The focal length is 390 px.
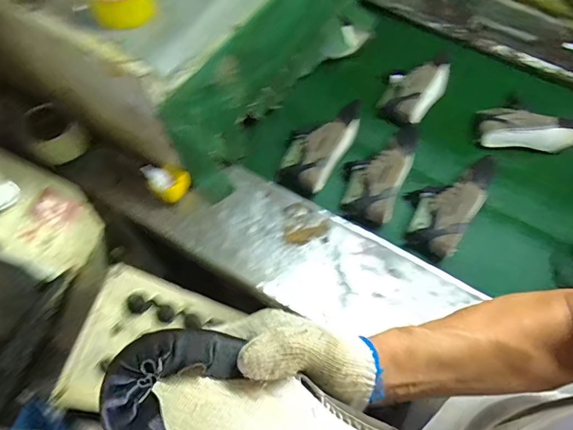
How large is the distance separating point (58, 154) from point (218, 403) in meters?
0.840

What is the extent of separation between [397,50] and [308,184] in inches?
26.76

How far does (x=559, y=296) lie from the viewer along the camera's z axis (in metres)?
0.374

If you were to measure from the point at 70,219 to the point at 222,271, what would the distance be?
14.34 inches

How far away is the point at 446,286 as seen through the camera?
82.8cm

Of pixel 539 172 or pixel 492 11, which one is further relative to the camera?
pixel 492 11

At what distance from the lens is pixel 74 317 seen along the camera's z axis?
0.850m

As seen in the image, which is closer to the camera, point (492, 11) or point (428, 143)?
point (428, 143)

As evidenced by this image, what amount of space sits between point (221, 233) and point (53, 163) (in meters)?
0.408

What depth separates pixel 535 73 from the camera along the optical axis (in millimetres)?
1076

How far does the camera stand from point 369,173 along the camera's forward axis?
914mm

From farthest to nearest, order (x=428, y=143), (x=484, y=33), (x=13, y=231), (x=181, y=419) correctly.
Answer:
(x=484, y=33) > (x=428, y=143) > (x=13, y=231) > (x=181, y=419)

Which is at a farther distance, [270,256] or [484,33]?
[484,33]

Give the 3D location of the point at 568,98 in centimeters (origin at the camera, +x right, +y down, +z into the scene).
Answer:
(79.4, -32.9, 104.9)

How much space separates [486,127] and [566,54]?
0.384 meters

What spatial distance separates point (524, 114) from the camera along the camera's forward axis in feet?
3.289

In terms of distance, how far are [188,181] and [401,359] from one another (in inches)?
25.48

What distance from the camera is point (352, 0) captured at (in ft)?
3.819

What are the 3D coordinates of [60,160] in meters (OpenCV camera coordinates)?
(-0.503, -0.125, 0.898)

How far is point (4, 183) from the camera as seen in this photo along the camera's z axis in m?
0.810

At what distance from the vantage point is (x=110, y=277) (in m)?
0.724

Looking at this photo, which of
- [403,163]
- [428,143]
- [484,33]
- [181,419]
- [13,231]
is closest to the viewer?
[181,419]

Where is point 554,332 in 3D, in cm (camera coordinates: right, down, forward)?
(24.3, 10.6, 35.1)
